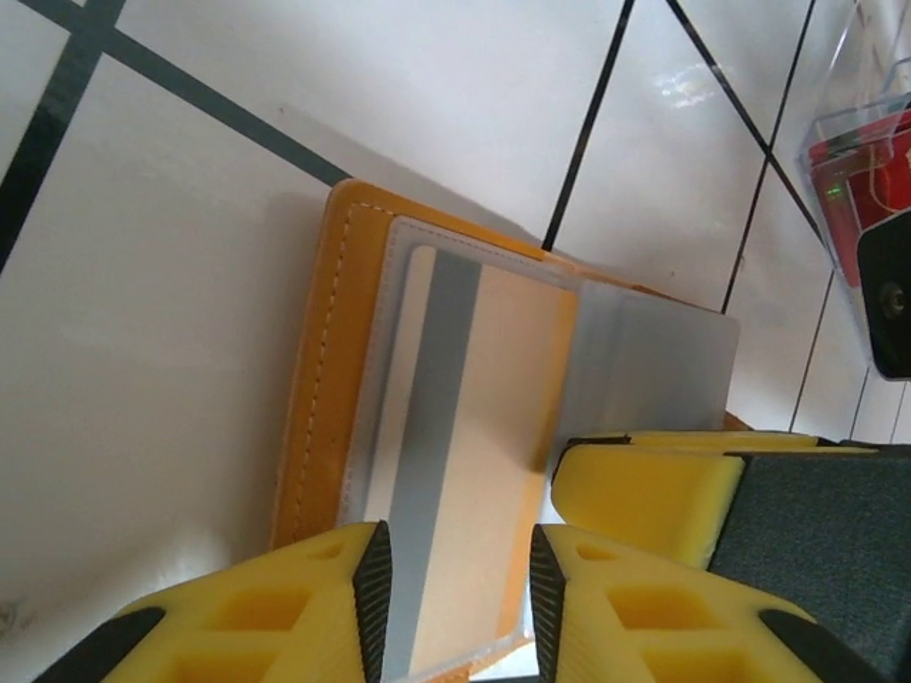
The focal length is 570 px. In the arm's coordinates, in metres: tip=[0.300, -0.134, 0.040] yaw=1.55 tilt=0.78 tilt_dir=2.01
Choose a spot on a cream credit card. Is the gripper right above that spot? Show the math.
Cream credit card: pixel (477, 413)
Spot straight below the gripper: (400, 515)
Gap right in the picture ≈ 0.020 m
Gap up in the picture ≈ 0.016 m
Picture right, in the arm's axes = (cos(yaw), sin(yaw)) = (cos(1.55), sin(1.55)) = (0.021, 1.000)
Picture up, in the arm's axes = (-sin(yaw), cos(yaw)) = (-1.000, 0.021)
Move = gap right × picture right + gap up × picture up = 0.020 × (0.021, 1.000) + 0.016 × (-1.000, 0.021) = (-0.016, 0.020) m
New position = tip + move = (0.300, -0.134) + (-0.016, 0.020) = (0.284, -0.114) m
Distance to move = √((-0.016)² + 0.020²) = 0.026 m
Lined up (within 0.02 m)? 0.026 ≥ 0.02, so no
